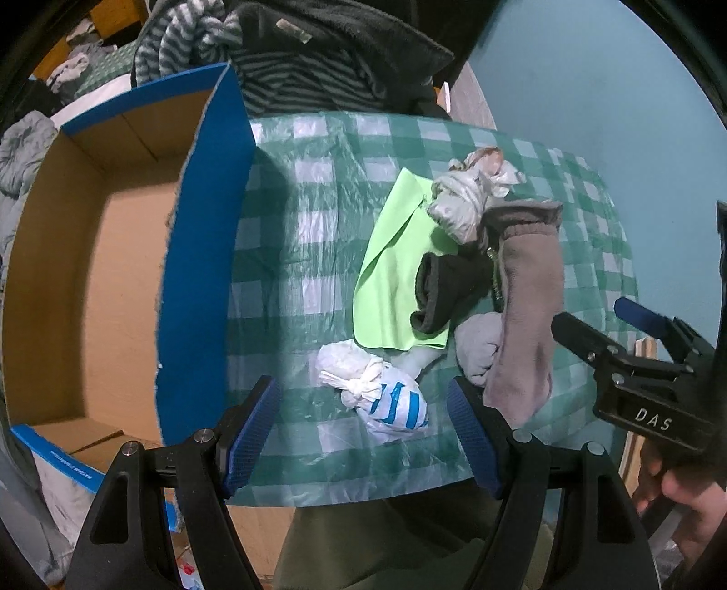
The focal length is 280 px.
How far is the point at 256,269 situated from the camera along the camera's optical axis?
0.221 m

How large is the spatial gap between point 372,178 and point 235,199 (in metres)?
0.127

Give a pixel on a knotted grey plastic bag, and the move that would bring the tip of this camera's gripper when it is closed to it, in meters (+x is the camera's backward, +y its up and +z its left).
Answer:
(463, 199), offset (-0.081, 0.124, -0.085)

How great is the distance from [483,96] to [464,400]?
981mm

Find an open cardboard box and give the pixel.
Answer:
(91, 272)

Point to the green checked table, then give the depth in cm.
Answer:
(296, 236), 22.9 cm

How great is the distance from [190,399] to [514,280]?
0.228 m

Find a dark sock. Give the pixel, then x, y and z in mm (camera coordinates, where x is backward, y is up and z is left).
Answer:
(440, 290), at (-193, 11, -56)

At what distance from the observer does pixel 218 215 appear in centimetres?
17.3

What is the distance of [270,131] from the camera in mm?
238

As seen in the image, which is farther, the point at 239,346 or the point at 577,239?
the point at 577,239

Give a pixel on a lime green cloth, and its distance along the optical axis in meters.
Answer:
(390, 272), 0.231 meters

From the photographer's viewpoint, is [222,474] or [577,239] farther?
[577,239]

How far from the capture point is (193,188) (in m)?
0.125

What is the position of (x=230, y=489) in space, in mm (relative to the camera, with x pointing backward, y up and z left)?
(-60, -53, 38)

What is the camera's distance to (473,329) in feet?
0.706

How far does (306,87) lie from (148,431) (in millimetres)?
533

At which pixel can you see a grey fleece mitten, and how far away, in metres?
[527,309], 0.175 metres

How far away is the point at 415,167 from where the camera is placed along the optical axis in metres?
0.253

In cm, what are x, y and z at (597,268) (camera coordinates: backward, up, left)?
(-27.2, 5.0, -31.5)

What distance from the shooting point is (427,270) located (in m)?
0.204

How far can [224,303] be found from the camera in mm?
204
